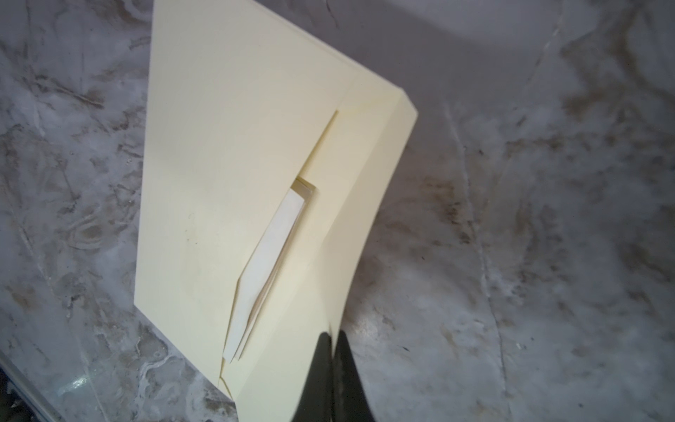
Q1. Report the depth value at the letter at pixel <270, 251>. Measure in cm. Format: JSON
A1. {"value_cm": 13.6}

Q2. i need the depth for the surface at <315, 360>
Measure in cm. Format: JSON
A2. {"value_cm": 7.7}

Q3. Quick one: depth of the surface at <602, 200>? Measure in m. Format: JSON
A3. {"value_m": 0.096}

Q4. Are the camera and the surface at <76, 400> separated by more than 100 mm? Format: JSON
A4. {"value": true}

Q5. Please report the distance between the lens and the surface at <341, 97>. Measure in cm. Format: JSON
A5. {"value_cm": 10.9}

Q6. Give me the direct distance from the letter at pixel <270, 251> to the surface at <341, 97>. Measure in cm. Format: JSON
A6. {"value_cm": 8.6}

